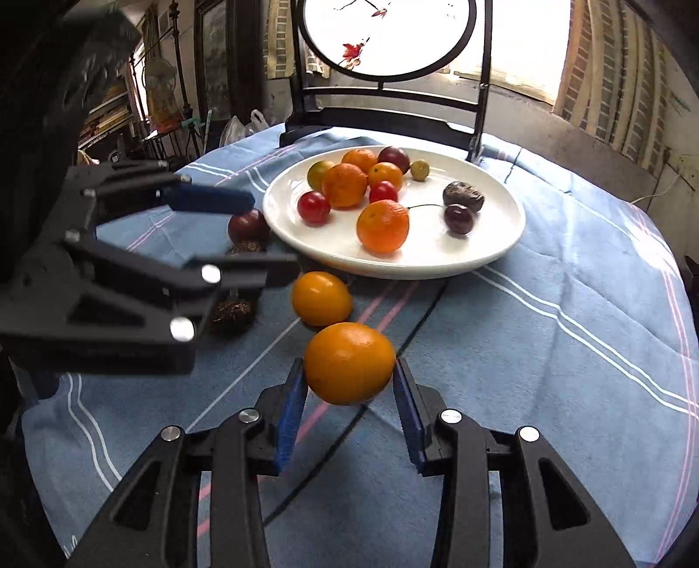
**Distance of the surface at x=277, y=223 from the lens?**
0.211 m

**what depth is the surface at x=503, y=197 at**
0.238 m

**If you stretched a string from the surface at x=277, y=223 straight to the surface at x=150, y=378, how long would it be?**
0.158 m

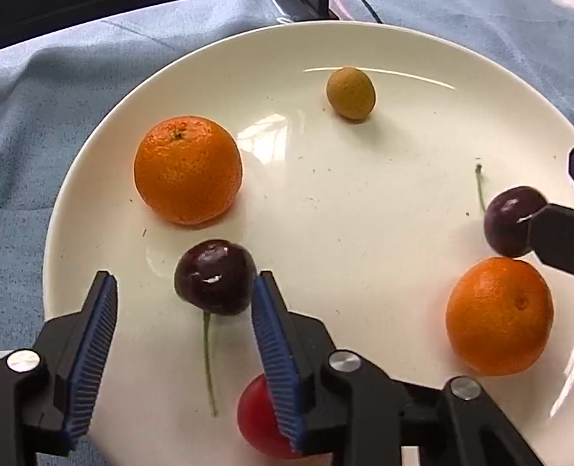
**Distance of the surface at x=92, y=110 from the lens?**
0.221 m

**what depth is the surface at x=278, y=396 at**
0.089 m

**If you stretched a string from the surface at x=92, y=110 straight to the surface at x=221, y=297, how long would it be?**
0.157 m

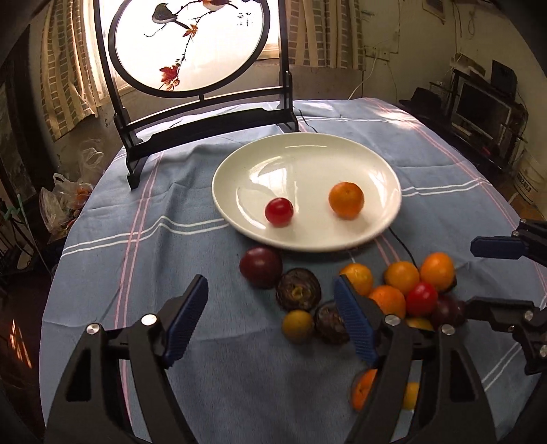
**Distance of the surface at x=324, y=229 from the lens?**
0.237 m

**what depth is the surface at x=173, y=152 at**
0.398 m

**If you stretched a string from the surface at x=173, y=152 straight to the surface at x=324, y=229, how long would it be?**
0.355 m

